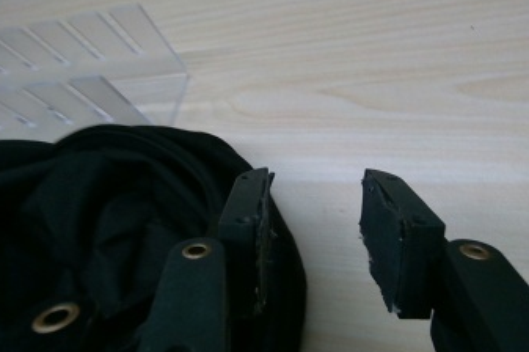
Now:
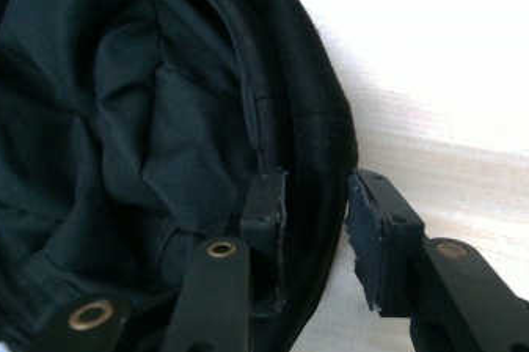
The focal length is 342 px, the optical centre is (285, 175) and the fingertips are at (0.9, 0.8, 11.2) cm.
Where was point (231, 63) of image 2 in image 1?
[204, 214]
